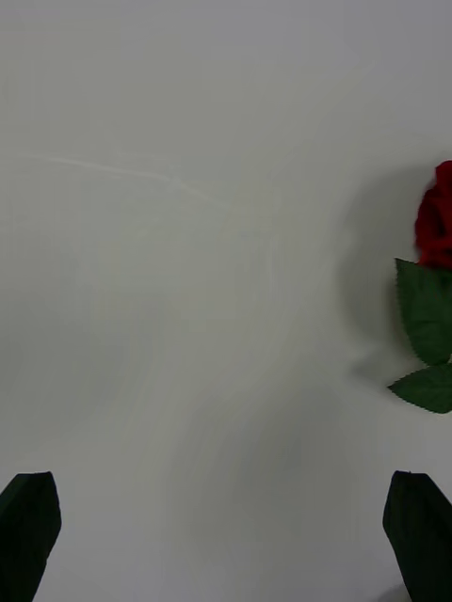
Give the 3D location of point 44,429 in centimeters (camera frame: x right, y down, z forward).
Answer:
(-10.8, 7.7, 22.1)

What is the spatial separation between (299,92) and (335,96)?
0.79 inches

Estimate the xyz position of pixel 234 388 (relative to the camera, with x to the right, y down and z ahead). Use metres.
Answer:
(0.006, 0.053, 0.224)

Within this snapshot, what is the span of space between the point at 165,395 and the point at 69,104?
0.171 m

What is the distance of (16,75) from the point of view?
0.191m

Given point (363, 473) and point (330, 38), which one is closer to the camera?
point (330, 38)

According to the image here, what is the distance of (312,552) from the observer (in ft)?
0.806

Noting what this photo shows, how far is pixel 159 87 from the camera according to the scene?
196mm

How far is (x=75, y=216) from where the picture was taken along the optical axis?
20.3cm

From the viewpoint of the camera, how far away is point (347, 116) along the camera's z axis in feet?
0.671

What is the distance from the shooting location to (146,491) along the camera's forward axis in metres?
0.231

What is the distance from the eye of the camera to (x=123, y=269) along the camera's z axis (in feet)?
0.687

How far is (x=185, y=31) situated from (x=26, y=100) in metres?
0.091

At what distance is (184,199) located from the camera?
0.206 m

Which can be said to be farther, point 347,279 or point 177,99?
point 347,279

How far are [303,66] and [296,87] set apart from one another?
12 millimetres

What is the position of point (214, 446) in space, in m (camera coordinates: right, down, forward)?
(-0.006, 0.091, 0.229)

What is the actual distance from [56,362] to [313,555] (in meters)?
0.211

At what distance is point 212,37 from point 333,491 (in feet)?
0.919

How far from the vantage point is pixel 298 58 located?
198 mm
